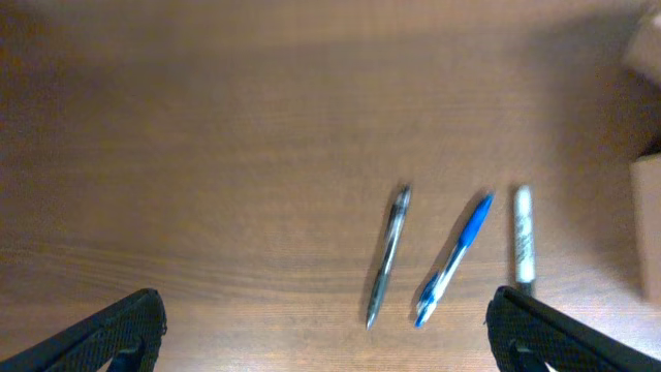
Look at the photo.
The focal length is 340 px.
Query: Would the blue pen near x=435, y=288 come within reach after the fingertips travel 0.42m straight toward it? Write 1 for yes and 0 for no.
Result: 1
Query: In the camera image, is the grey pen near x=400, y=206 up or down from the blue pen near x=435, y=288?
Result: Up.
Query: In which horizontal direction in the image should the gripper be moved to increase its clearance from the grey pen near x=400, y=206?
Result: Left.
